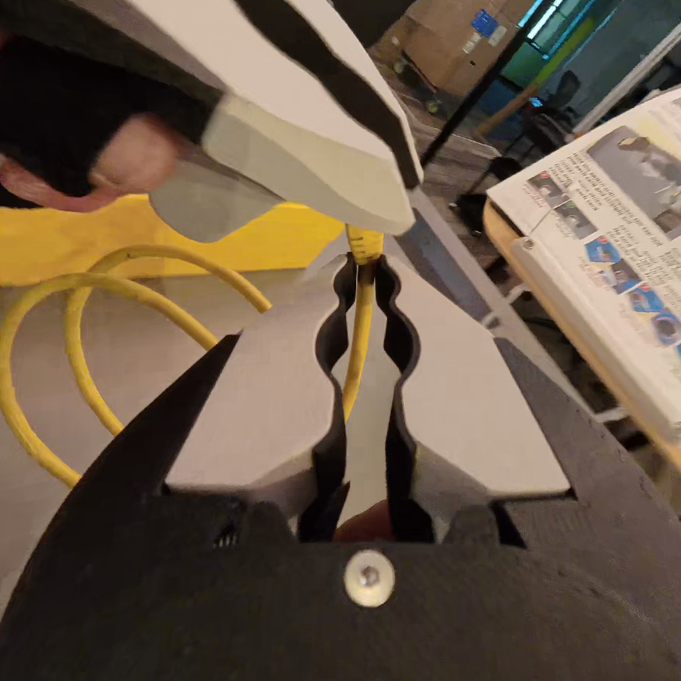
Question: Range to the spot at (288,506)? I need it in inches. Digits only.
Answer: 2.9

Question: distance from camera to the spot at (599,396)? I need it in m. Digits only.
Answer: 2.152

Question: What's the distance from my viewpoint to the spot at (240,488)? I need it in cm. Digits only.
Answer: 6.7

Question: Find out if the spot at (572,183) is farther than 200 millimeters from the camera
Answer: Yes

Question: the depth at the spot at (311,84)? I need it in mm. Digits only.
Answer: 86

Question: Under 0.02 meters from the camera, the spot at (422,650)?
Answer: No

